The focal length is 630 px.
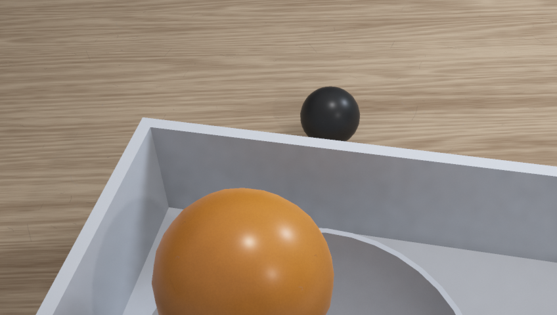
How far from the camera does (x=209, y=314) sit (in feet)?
0.825

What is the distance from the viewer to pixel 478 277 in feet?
1.224

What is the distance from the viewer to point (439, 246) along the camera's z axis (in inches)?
15.36

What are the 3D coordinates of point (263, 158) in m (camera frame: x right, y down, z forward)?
(-0.009, 0.001, 0.368)

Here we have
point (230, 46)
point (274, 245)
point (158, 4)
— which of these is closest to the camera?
point (274, 245)

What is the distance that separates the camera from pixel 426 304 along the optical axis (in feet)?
1.037

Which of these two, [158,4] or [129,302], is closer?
[129,302]

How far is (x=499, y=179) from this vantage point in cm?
34.1

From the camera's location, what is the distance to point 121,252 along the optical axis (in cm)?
34.9

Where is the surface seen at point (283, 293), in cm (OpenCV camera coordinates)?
(0.2, 5.4, 25.2)

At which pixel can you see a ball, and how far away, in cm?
[330,114], 43.1 cm

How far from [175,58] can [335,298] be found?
284mm

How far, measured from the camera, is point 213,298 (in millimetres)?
249

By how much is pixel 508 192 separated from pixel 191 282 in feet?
0.622

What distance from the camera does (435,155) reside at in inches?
13.60

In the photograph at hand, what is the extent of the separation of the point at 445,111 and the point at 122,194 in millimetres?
264

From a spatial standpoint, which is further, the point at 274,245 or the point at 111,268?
the point at 111,268

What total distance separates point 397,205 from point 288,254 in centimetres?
13.4
